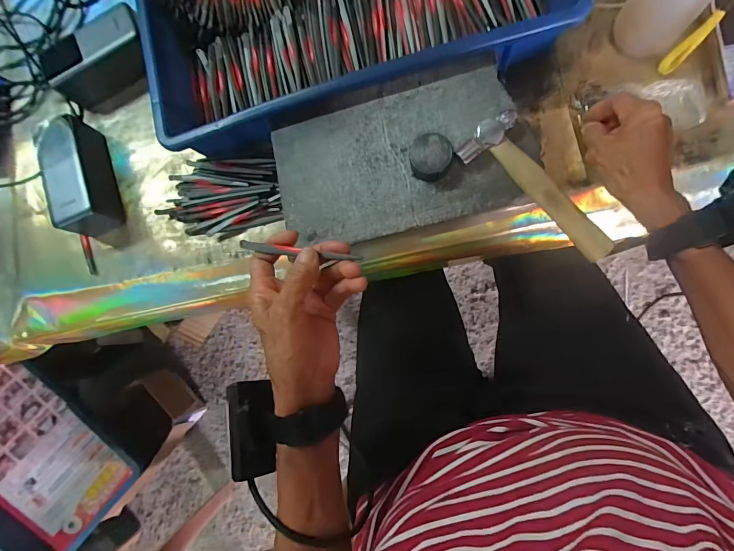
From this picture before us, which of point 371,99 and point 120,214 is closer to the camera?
point 371,99

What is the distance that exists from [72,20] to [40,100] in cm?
11.4

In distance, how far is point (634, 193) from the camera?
317 mm

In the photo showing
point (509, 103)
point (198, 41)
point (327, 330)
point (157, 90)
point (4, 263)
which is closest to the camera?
point (327, 330)

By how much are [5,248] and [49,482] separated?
2.034 ft

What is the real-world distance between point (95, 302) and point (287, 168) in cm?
31.5

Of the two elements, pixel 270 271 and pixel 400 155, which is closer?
pixel 270 271

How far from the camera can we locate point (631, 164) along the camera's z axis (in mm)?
314

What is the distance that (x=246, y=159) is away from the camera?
43.6 cm

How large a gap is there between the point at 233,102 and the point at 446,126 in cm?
23.9

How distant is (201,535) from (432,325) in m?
0.837

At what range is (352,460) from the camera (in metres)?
0.440

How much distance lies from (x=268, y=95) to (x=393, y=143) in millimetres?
161

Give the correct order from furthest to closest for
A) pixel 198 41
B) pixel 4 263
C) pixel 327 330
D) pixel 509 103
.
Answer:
1. pixel 4 263
2. pixel 198 41
3. pixel 509 103
4. pixel 327 330

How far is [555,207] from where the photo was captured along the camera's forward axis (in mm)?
324

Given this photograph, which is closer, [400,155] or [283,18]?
[400,155]

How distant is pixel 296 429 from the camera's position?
27.5cm

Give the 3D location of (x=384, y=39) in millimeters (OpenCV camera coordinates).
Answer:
(18, -243, 397)

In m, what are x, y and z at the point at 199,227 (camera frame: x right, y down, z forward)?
(-0.194, -0.055, 0.446)

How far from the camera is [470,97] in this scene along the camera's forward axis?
14.16 inches

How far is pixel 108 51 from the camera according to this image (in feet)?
1.421

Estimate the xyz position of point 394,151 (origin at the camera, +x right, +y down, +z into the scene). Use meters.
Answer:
(0.026, -0.118, 0.367)

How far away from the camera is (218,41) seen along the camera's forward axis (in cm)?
43.0
